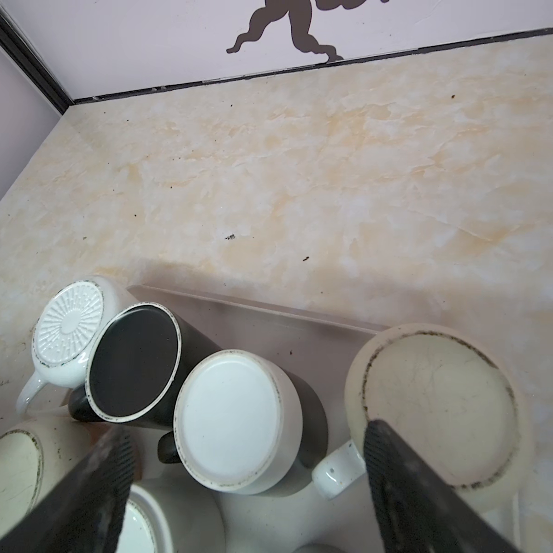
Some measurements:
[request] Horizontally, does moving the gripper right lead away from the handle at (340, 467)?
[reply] no
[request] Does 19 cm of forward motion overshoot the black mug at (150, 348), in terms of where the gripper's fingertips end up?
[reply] yes
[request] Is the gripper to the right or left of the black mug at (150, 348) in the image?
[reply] right
